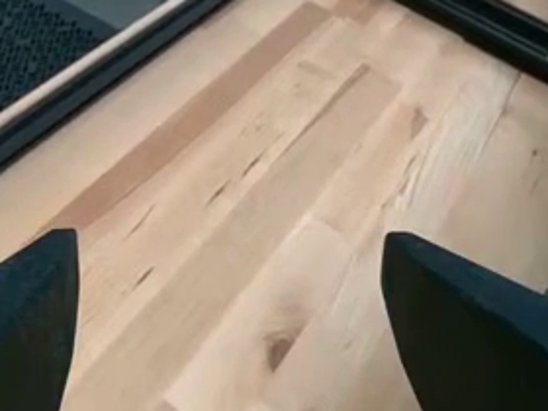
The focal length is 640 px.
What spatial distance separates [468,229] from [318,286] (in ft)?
0.480

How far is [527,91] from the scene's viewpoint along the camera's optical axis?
2.177 feet

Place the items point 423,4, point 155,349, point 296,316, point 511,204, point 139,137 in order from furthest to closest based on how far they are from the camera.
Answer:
point 423,4, point 511,204, point 139,137, point 296,316, point 155,349

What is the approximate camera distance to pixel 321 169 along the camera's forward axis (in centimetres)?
51.4

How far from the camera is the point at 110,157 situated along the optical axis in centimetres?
45.9

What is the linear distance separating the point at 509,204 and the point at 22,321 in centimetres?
52.6

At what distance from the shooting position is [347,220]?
491mm

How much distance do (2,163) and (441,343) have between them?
39.1 cm

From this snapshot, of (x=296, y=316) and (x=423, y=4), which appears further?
(x=423, y=4)

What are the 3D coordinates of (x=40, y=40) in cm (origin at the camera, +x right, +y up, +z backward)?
(-34.3, 24.2, -87.7)

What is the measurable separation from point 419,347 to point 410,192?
438mm

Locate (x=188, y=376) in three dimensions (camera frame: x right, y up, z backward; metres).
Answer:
(-0.052, -0.101, -0.381)

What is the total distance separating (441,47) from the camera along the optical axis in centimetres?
67.0

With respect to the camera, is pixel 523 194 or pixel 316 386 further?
pixel 523 194

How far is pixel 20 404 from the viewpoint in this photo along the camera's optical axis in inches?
2.99

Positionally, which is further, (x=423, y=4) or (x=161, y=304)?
(x=423, y=4)

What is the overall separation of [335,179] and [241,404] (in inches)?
7.93

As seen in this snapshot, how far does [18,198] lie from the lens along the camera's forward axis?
414 mm

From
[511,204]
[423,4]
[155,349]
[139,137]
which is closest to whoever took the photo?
[155,349]

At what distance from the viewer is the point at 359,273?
0.464m

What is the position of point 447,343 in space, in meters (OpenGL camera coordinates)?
(0.023, -0.018, -0.092)

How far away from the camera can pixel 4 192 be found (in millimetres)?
414
